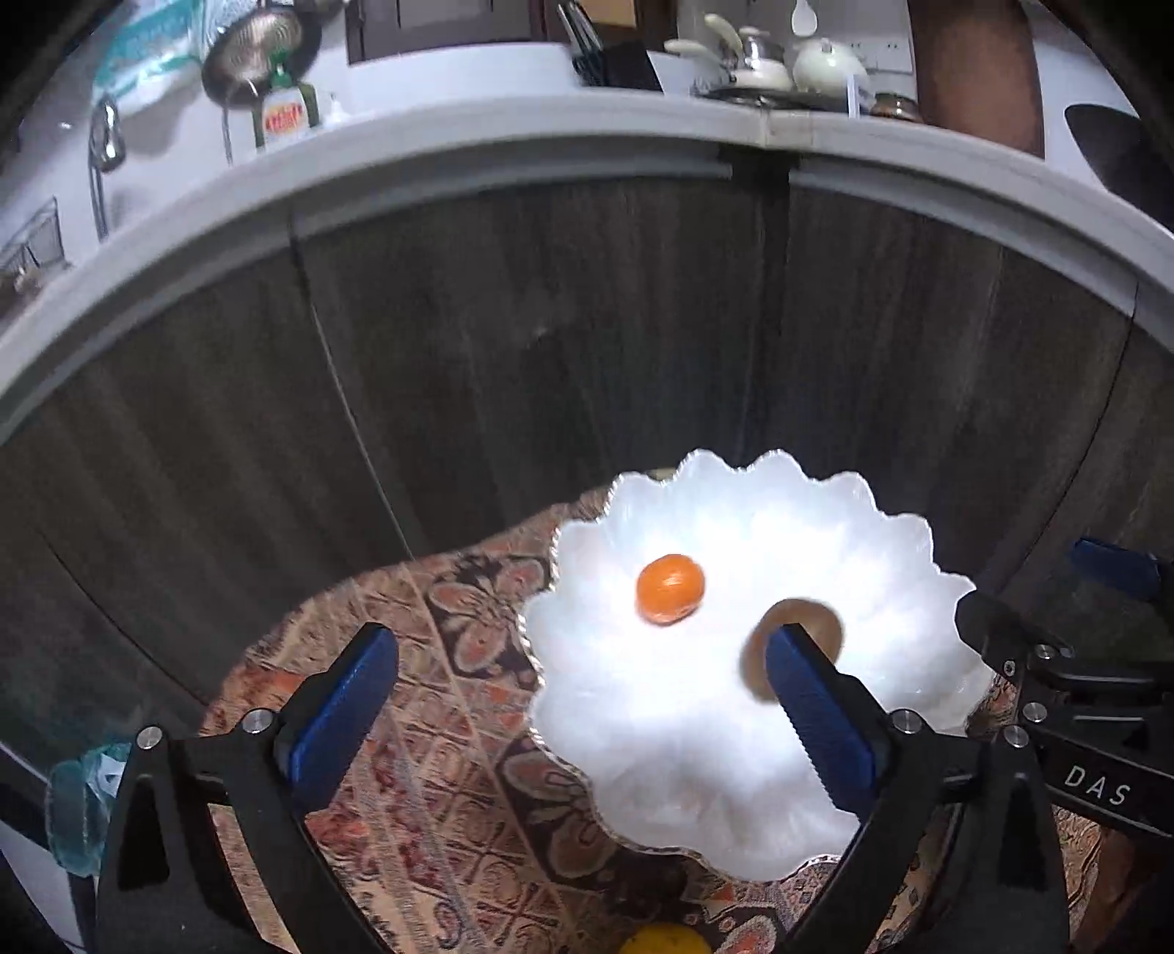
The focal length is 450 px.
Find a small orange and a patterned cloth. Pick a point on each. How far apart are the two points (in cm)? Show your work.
Small orange: pixel (670, 588), depth ≈ 27.4 cm
Patterned cloth: pixel (454, 833), depth ≈ 19.7 cm
Gap across the image ≈ 18.4 cm
Depth gap = 27.4 − 19.7 = 7.7 cm
Total distance = √(gap across the image² + depth gap²) = √(18.4² + 7.7²) = 19.9 cm
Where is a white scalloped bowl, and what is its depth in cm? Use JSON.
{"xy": [695, 766], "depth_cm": 21.7}
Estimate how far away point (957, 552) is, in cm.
31.4
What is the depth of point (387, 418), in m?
0.354
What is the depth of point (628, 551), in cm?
30.0
